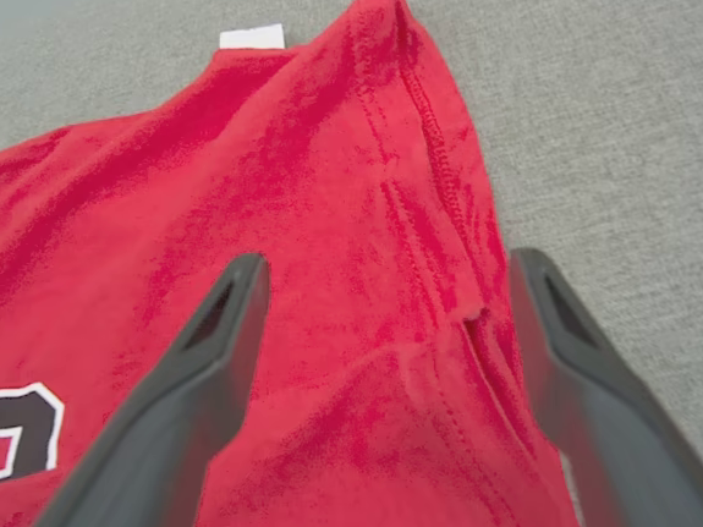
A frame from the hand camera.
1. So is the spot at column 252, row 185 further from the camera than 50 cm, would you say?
Nope.
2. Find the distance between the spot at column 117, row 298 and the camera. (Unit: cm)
21.2 cm.
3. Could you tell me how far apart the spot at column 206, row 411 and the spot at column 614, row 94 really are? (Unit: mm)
174 mm.
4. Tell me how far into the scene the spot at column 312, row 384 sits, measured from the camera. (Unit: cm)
17.6 cm.
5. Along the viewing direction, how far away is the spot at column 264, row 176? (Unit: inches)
8.4 in.
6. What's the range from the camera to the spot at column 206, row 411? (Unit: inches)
3.2 in.
